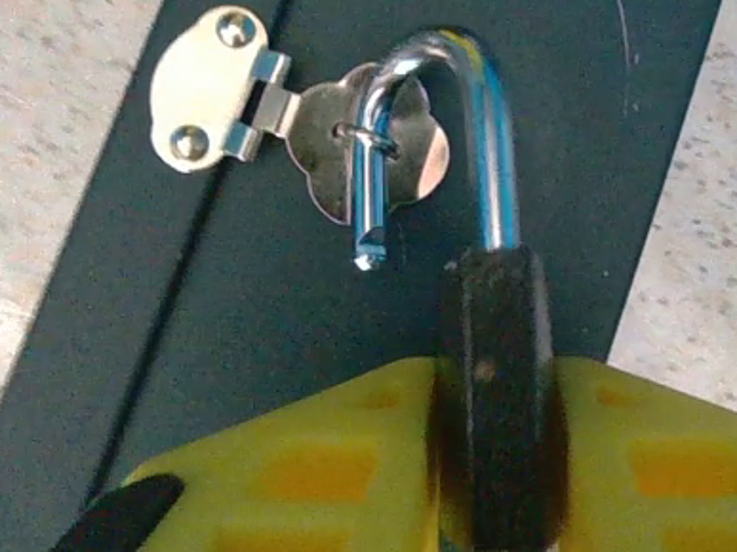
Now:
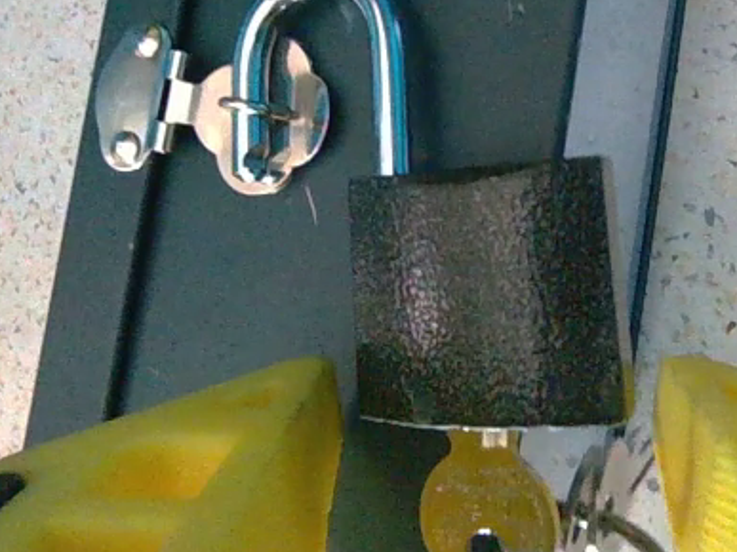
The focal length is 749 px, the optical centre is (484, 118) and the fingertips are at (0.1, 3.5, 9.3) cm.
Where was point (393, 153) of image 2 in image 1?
[502, 223]
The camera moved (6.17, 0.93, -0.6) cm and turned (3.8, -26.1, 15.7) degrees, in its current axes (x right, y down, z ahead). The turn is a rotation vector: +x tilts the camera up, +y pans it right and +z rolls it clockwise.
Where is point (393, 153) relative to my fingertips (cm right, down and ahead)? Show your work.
In image 1: (502, 223)
Lens distortion: small
Corrected for the turn = (502, 223) rotated by (-3.8, 26.1, -15.7) degrees = (913, 230)
Disparity in x = 913 − 393 = 520 px
Pixels from centre = 913 − 484 = 429 px
Depth = (focal length × move right − pixels from centre × move ahead) / disparity = (749 × 6.17 − 429 × (-0.6)) / 520 = (4621.33 − (-257.4)) / 520 = 4878.73 / 520 = 9.4 cm
Right of the camera = (x − centre x) × depth / focal length = (393 − 484) × 9.4 / 749 = -1.1 cm
Down from the camera = (y − centre y) × depth / focal length = (153 − 118) × 9.4 / 749 = 0.4 cm
From the fingertips = (right, down, depth) − fingertips = (-1.1, 0.4, 9.4) − (0.1, 3.5, 9.3) = (-1.2, -3.1, 0.1) cm
Between the fingers? no
